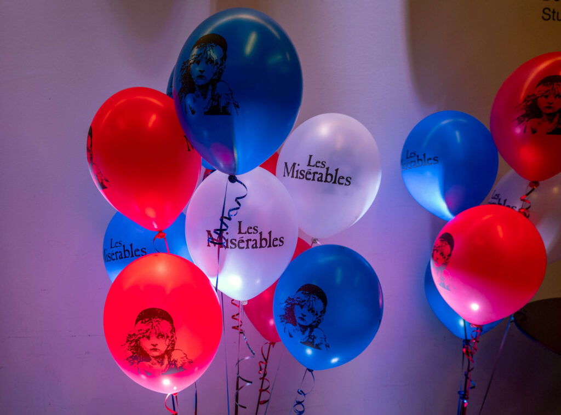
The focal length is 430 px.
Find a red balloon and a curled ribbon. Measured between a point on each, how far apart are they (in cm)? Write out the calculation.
Red balloon: pixel (142, 157), depth ≈ 89.1 cm
Curled ribbon: pixel (229, 215), depth ≈ 96.8 cm
Difference across the image ≈ 21.2 cm
Depth difference = 96.8 − 89.1 = 7.7 cm
Straight-line distance = √(difference across the image² + depth difference²) = √(21.2² + 7.7²) = 22.6 cm
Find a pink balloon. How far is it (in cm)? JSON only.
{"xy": [487, 263], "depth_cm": 101.4}
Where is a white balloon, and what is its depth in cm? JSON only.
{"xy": [244, 232], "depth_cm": 97.5}
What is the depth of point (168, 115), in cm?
93.1
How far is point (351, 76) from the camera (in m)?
1.40
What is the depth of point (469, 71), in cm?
147.9
